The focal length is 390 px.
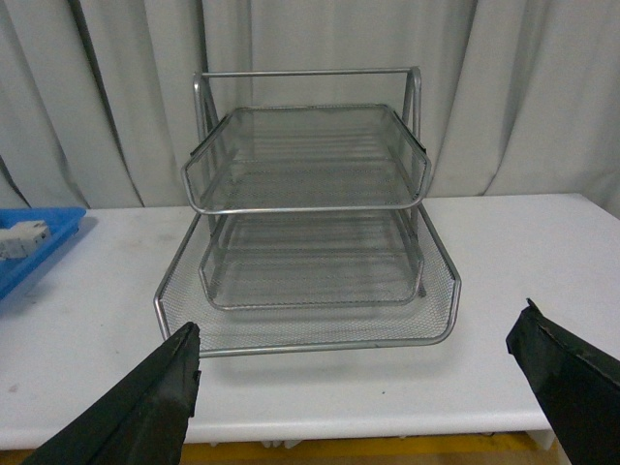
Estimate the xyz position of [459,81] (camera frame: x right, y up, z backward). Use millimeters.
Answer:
(248, 258, -637)

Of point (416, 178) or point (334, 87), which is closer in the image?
point (416, 178)

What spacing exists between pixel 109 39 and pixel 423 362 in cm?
63.8

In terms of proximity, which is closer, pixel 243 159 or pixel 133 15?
pixel 133 15

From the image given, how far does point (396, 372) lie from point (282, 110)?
464mm

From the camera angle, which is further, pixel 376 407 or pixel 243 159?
pixel 243 159

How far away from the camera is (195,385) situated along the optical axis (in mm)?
95

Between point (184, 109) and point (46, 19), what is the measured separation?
0.225m

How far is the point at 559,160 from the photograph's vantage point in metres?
0.714

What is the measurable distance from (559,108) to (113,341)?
77.3cm

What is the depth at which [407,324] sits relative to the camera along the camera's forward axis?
1.123 feet

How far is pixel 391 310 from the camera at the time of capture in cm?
49.2

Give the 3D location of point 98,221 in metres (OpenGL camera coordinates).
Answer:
(-0.407, 0.031, -0.736)

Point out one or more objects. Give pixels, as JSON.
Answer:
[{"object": "rack", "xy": [305, 207]}]

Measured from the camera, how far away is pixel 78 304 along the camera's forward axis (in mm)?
531

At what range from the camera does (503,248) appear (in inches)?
24.04

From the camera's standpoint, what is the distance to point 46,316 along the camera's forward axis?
512mm

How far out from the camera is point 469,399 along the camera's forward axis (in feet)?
1.250
